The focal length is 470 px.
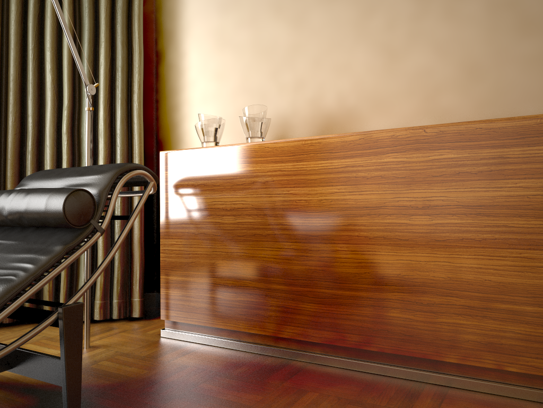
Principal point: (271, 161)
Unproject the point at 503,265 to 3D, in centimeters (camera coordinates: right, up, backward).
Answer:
(75, -34, -152)

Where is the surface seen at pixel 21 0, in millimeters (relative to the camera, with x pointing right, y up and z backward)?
(-1405, 906, -2633)

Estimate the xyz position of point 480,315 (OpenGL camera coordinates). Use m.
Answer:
(0.69, -0.51, -1.55)

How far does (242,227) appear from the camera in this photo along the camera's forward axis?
6.69 feet

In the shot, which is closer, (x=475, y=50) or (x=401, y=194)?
(x=401, y=194)

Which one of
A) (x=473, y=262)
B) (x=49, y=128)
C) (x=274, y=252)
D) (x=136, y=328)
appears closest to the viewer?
(x=473, y=262)

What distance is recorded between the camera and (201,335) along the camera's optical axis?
7.04ft

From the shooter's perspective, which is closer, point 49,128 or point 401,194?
point 401,194

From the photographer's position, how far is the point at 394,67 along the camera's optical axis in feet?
7.17

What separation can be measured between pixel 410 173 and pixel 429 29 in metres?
0.80

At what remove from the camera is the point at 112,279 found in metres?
2.62

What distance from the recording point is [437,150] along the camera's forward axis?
1643 millimetres

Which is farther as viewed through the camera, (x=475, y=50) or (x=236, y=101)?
(x=236, y=101)

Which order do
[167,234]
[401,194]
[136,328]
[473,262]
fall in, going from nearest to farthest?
1. [473,262]
2. [401,194]
3. [167,234]
4. [136,328]

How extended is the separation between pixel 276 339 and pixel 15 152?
1.74 m

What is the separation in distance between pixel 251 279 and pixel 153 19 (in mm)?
1848

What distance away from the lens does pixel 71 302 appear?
57.6 inches

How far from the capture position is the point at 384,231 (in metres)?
1.72

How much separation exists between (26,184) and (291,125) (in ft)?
4.13

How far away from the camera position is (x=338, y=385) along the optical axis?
163 cm

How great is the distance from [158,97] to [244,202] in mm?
1227

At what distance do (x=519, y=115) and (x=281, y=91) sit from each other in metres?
1.14

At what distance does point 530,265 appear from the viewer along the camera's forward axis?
1480 millimetres
